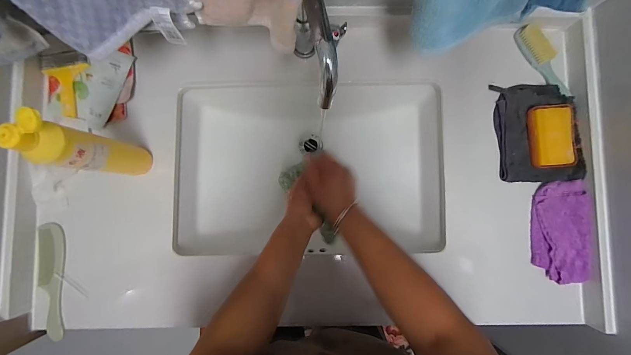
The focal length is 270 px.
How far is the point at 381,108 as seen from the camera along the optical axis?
0.61 metres

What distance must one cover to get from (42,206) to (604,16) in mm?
1093

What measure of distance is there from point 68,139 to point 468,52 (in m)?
0.71

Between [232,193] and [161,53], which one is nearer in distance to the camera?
[161,53]

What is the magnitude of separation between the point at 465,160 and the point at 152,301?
2.565 feet

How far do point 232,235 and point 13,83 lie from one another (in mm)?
500

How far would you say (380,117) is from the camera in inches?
24.51

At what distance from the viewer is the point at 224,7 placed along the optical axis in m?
0.32

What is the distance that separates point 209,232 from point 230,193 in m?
0.10

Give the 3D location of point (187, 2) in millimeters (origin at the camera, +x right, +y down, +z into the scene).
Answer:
(-140, -191, 300)

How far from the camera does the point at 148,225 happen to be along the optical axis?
0.54 meters

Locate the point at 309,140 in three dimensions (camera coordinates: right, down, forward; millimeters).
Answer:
(-16, -94, 705)

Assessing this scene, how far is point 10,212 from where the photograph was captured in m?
0.49

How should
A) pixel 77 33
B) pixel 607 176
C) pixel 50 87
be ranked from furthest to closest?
pixel 50 87 > pixel 607 176 > pixel 77 33

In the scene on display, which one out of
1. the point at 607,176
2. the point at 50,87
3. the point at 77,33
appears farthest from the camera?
the point at 50,87

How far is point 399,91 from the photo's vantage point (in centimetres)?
58.7

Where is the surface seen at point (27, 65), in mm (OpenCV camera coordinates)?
(-543, -211, 518)

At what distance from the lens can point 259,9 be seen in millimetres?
335

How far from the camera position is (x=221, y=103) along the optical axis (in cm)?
62.8

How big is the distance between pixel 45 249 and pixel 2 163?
0.18 m

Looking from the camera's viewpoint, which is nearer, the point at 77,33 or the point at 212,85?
the point at 77,33

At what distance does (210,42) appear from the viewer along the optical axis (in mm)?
553
